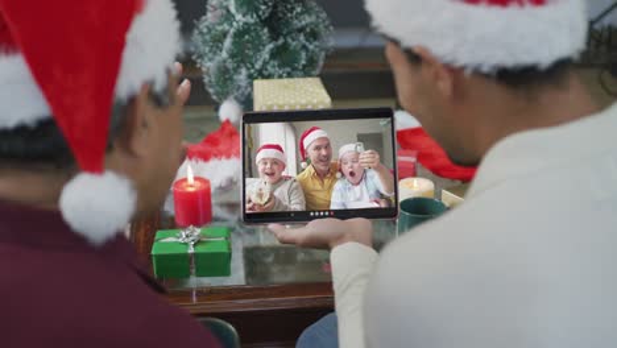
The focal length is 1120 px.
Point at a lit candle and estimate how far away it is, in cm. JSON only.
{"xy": [193, 201], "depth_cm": 185.1}
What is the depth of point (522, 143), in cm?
131.9
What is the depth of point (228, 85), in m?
2.215
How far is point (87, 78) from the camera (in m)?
1.265
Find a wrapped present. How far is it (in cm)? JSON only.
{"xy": [191, 252], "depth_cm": 176.3}
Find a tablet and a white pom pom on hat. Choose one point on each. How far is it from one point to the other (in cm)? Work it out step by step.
Tablet: at (318, 165), depth ≈ 182.8 cm
White pom pom on hat: at (98, 204), depth ≈ 128.3 cm
Offset across the image ≈ 26.2 cm
Depth offset = 182.8 - 128.3 = 54.5 cm
Distance = √(offset across the image² + depth offset²) = √(26.2² + 54.5²) = 60.5 cm
